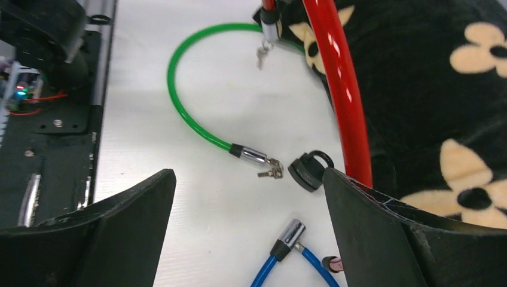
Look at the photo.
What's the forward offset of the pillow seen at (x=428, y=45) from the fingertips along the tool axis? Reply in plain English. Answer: It's 24.7 cm.
